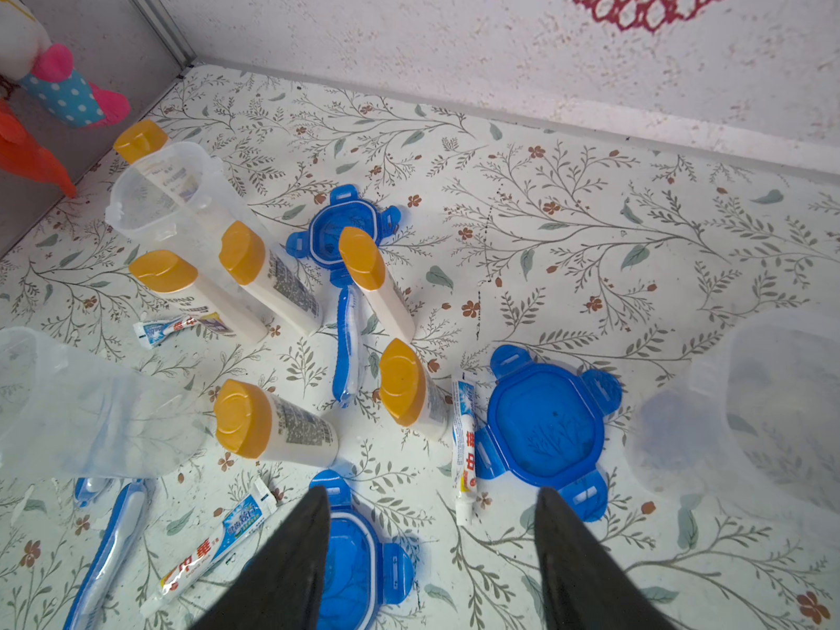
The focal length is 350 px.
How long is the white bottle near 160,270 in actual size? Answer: Estimated 11.9cm.
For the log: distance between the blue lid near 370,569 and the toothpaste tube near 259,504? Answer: Around 10.6cm, point to point.
